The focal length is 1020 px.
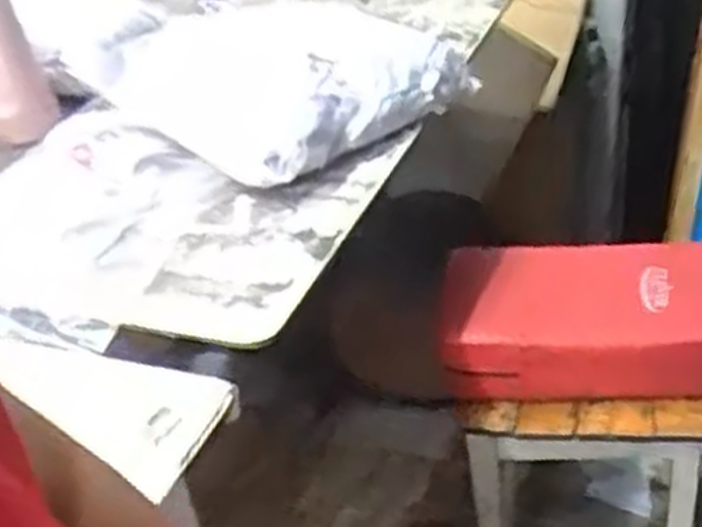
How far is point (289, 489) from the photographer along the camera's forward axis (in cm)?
168.1

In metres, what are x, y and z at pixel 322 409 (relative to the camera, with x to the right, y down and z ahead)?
(-0.035, 0.237, 1.698)

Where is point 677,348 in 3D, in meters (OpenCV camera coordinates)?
(0.393, 0.102, 1.176)

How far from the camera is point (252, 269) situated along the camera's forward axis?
103.1 cm

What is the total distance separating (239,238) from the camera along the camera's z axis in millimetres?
1076

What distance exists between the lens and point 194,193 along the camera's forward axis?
3.680 feet

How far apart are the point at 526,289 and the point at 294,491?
590 mm

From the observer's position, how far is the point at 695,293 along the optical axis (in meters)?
1.209

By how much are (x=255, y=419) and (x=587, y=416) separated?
65.1cm

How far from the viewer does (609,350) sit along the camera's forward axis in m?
1.191

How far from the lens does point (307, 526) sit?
1.665 metres

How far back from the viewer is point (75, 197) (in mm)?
1123

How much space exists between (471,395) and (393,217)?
65.7 centimetres

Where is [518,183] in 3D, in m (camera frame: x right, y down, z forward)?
(0.303, -0.142, 1.812)

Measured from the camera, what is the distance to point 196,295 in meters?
1.024

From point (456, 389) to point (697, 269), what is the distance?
13.51 inches

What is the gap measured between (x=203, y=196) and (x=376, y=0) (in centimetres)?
48.4
